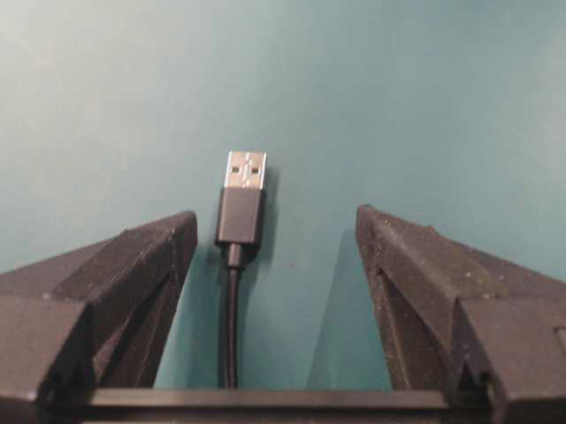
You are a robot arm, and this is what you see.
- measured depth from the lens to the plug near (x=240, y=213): 149 millimeters.
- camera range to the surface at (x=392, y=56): 180 millimeters.
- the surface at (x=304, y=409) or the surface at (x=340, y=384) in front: The surface at (x=304, y=409).
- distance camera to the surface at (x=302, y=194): 165 millimeters.
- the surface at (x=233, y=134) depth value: 170 millimeters.
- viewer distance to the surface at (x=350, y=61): 180 millimeters.
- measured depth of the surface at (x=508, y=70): 176 millimeters.
